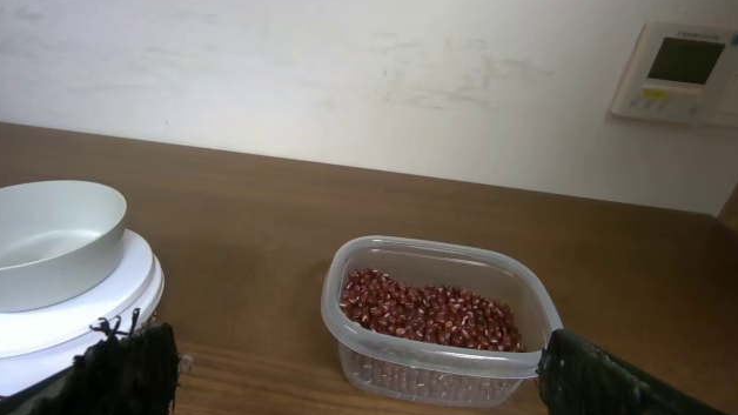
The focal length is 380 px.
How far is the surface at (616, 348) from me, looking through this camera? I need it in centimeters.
34.2 centimeters.
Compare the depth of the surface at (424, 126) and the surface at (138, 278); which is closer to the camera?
The surface at (138, 278).
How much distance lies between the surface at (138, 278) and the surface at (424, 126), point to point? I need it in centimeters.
44.4 centimeters.
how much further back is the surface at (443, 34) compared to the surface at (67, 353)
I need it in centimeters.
29.0 centimeters.
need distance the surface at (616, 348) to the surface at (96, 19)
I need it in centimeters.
77.3 centimeters.
